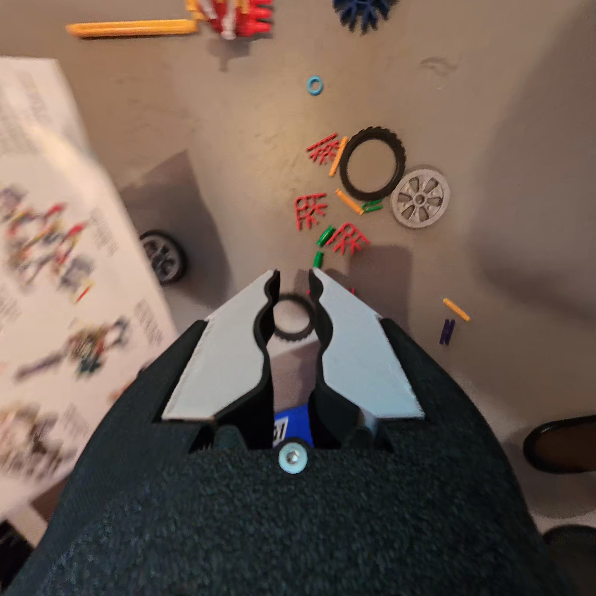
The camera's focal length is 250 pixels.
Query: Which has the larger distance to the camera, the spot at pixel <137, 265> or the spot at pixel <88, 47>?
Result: spot at pixel <88, 47>
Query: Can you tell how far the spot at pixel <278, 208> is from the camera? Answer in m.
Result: 0.193
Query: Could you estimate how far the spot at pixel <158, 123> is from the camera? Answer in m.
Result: 0.183
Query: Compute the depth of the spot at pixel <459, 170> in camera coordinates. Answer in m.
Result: 0.172
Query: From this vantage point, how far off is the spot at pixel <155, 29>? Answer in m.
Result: 0.160
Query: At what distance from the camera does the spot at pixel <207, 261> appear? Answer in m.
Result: 0.213
